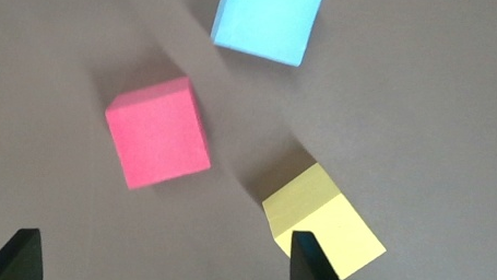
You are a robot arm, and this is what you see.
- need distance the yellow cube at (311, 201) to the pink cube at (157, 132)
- 128 millimetres
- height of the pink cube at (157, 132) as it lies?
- 60 millimetres
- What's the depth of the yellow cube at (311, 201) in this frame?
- 319 millimetres
